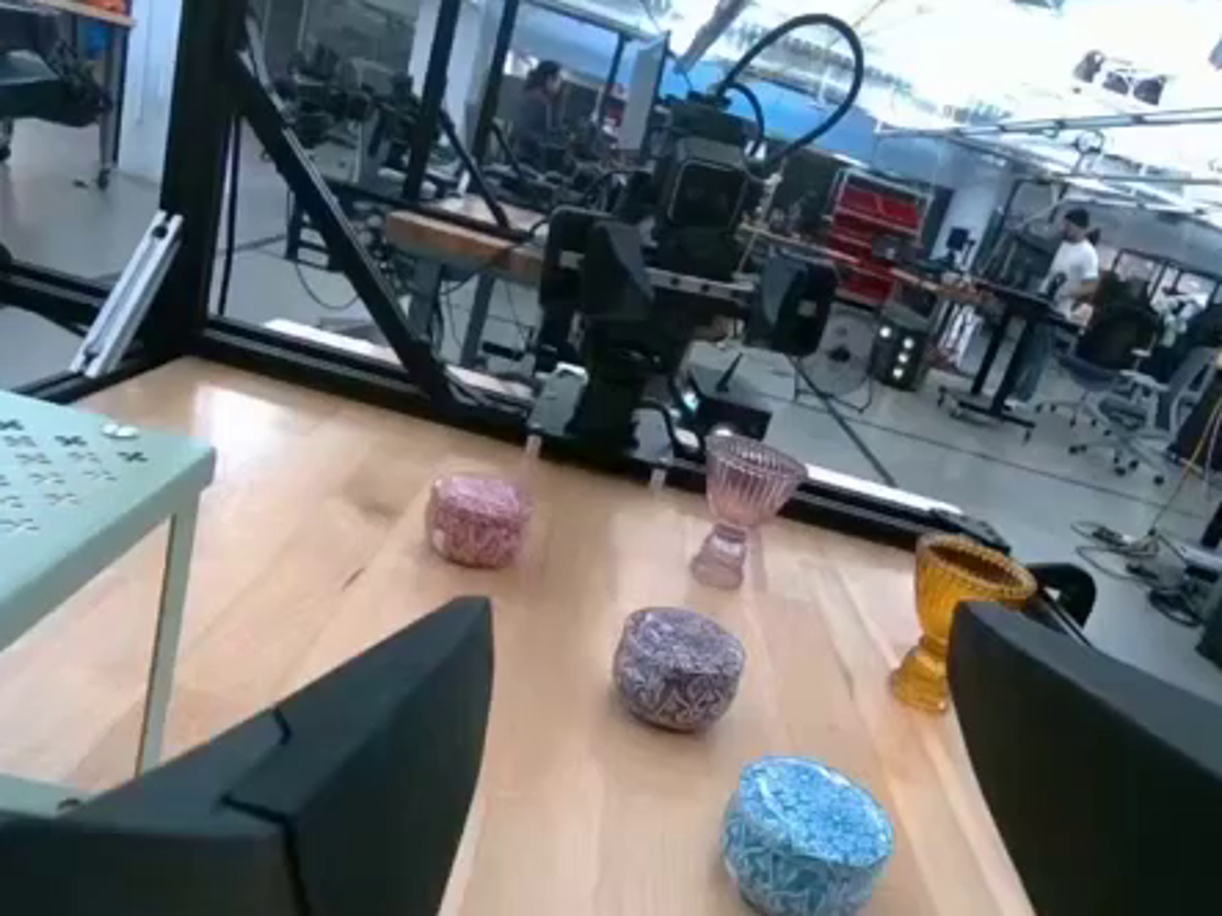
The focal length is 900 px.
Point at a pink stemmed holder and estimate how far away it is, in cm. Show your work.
Location: (751, 473)
Endpoints: (738, 586), (757, 441)
Size in pixels = √((757 − 738)² + (586 − 441)²) = 146 px
Real size ≈ 10.1 cm
Depth = focal length × real size ÷ size in pixels = 900 × 10.1 ÷ 146 = 62.3 cm
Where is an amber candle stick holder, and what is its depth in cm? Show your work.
Location: (966, 572)
Endpoints: (891, 678), (991, 549)
Size in pixels = √((991 − 891)² + (678 − 549)²) = 163 px
Real size ≈ 9.8 cm
Depth = focal length × real size ÷ size in pixels = 900 × 9.8 ÷ 163 = 54.1 cm
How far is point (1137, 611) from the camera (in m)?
3.651
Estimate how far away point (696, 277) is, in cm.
58.3
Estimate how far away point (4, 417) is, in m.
0.233
